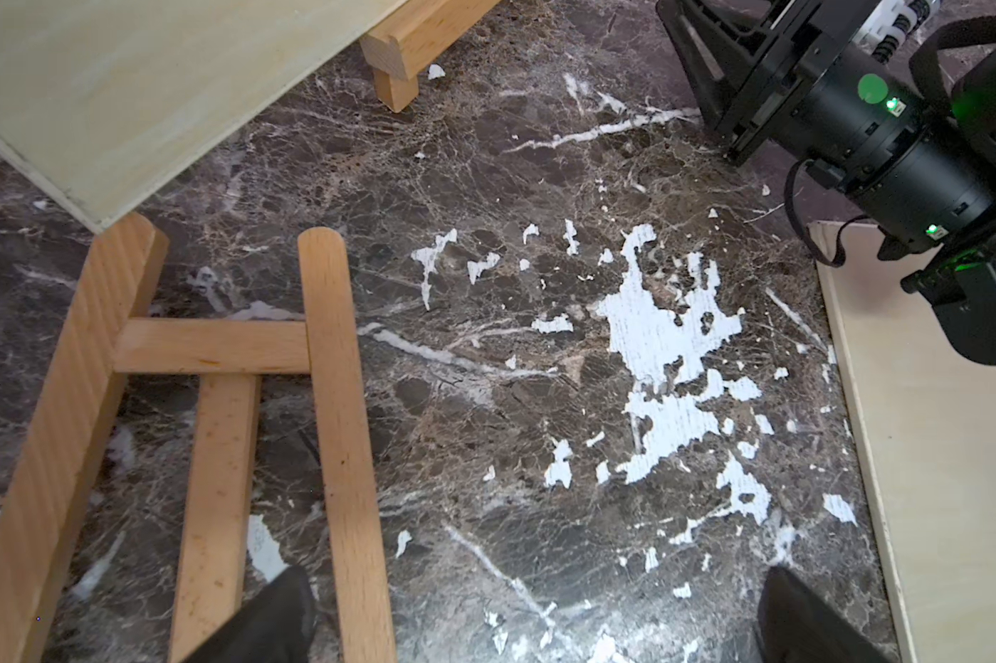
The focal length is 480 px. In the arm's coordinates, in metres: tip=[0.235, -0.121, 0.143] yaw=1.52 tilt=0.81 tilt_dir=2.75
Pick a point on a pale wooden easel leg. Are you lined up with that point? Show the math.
Pale wooden easel leg: pixel (6, 624)
Spot straight below the gripper: (437, 521)
Gap right in the picture ≈ -0.135 m
Gap up in the picture ≈ -0.022 m
Picture right, in the arm's axes = (cos(yaw), sin(yaw)) = (cos(1.52), sin(1.52)) = (0.051, 0.999)
Picture up, in the arm's axes = (-sin(yaw), cos(yaw)) = (-0.999, 0.051)
Move = gap right × picture right + gap up × picture up = -0.135 × (0.051, 0.999) + (-0.022) × (-0.999, 0.051) = (0.015, -0.136) m
New position = tip + move = (0.235, -0.121) + (0.015, -0.136) = (0.250, -0.257) m
Length of the move = √(0.015² + (-0.136)²) = 0.137 m
Lined up (within 0.02 m)? 0.137 ≥ 0.02, so no
